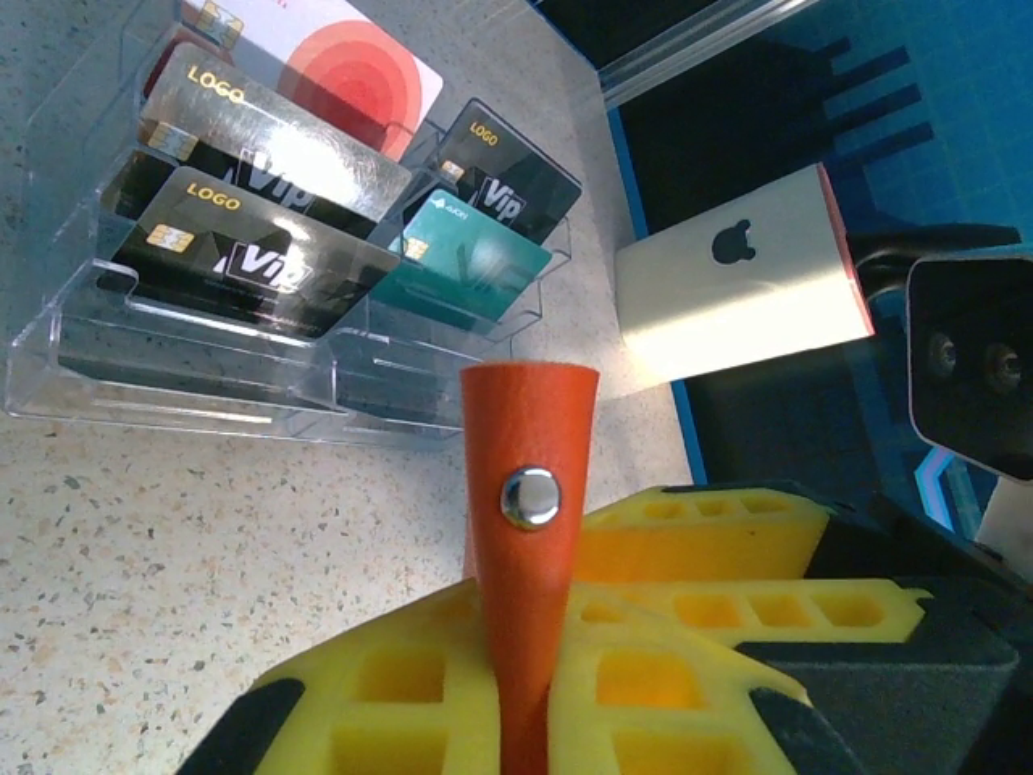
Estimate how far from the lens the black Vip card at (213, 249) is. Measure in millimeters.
Roughly 198 millimeters.
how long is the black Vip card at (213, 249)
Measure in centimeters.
close to 8.1 centimeters
